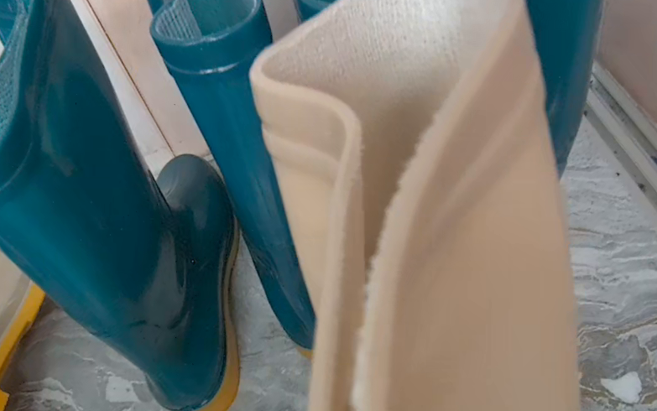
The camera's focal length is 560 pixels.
I'm trying to tell which is farther from the camera, the spot at 137,278 or the spot at 0,64.
spot at 137,278

I'm trying to tell which is farther from the camera, the spot at 106,307 or the spot at 20,174.
spot at 106,307

What's the range from the camera to the spot at 112,212, in inches? A rough figure will do. Digits only.
11

Using depth, how far is the spot at 92,167 from the spot at 112,212, in inches? A rough figure will do. Digits only.
1

Estimate how far from the lens the spot at 117,187 is. (in inches) A rough figure will do. Digits only.
11

